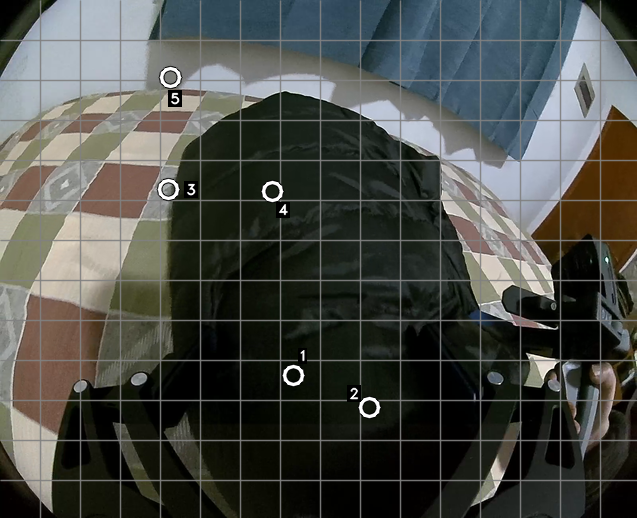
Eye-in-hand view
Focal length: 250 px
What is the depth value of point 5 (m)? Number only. 0.450
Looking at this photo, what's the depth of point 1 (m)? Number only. 0.087
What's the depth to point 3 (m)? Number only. 0.237
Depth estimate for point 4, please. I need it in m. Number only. 0.130
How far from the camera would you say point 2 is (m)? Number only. 0.079
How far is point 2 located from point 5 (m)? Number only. 0.795
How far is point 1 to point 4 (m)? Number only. 0.094
